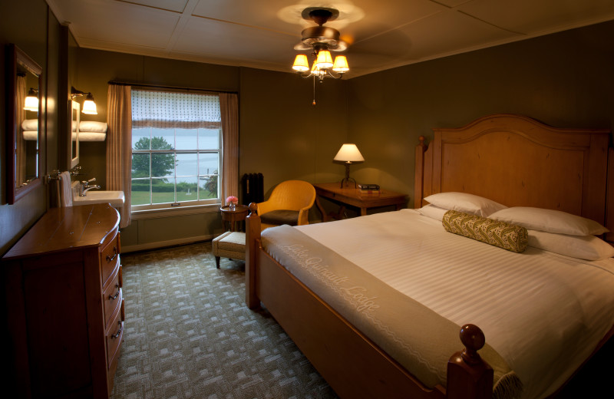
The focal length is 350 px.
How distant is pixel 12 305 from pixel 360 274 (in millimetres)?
1681

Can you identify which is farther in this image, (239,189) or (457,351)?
(239,189)

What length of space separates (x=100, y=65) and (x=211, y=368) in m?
3.46

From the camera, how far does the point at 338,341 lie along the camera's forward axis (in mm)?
1765

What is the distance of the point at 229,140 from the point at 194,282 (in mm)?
1964

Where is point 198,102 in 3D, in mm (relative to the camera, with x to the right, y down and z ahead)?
(-1375, -1230, 4449)

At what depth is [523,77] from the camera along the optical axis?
124 inches

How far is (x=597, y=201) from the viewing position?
264cm

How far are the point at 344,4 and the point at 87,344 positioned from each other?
2.65 meters

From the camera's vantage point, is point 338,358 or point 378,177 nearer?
point 338,358

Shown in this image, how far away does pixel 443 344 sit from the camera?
4.32ft

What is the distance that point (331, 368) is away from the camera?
6.04 feet

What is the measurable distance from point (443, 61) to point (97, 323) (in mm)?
3936

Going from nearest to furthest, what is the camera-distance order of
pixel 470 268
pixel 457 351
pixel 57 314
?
1. pixel 457 351
2. pixel 57 314
3. pixel 470 268

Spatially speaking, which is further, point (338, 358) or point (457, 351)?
point (338, 358)

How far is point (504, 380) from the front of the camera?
3.90 feet

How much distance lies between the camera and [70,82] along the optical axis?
3.15 metres

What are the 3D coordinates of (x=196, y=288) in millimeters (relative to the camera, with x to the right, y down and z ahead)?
(-1051, 847, 3328)

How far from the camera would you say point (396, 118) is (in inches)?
178

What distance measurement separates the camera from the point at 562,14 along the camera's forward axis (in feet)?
8.50

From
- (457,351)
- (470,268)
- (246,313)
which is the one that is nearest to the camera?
(457,351)

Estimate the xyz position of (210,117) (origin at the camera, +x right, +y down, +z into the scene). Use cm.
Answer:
(-125, -106, 455)

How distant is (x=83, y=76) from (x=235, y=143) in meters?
1.80
